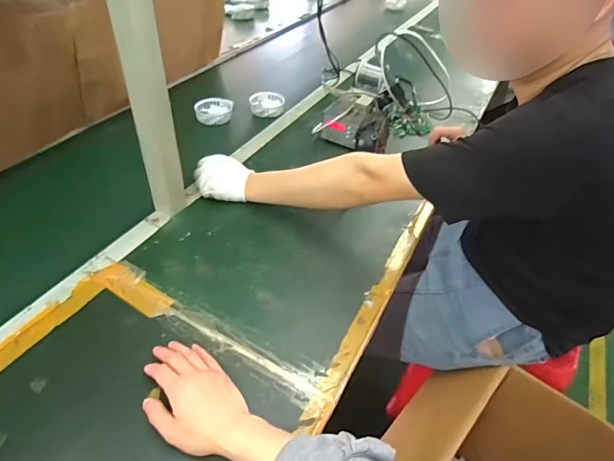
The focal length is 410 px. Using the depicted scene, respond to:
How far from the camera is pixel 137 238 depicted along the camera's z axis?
0.70 m

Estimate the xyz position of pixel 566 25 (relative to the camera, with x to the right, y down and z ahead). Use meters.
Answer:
(0.357, -0.283, 0.571)

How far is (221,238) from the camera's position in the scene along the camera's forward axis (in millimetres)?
721

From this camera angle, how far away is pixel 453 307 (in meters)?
0.83

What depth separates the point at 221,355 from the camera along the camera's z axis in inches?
21.78

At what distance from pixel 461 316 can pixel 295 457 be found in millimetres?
533

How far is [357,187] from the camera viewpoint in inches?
26.64

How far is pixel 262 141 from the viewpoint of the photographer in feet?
2.99

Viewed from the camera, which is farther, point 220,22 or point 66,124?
point 220,22

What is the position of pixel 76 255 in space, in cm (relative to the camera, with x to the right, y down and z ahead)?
(-60.3, 6.6, 108.2)

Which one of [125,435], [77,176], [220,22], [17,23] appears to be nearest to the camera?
[125,435]

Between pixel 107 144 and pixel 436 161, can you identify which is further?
pixel 107 144

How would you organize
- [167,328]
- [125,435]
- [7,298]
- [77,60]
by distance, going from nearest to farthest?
1. [125,435]
2. [167,328]
3. [77,60]
4. [7,298]

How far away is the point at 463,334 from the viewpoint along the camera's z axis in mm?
825

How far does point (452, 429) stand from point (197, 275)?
54.8 cm

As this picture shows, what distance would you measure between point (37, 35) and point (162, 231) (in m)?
0.43

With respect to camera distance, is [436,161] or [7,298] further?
[7,298]

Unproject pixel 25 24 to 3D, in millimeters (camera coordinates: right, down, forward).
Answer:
(-499, -365, 735)

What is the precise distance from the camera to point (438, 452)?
751 mm

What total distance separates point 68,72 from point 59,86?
0.115 feet

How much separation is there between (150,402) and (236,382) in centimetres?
10.4

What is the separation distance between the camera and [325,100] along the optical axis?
107.4cm

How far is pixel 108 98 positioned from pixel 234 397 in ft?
2.50
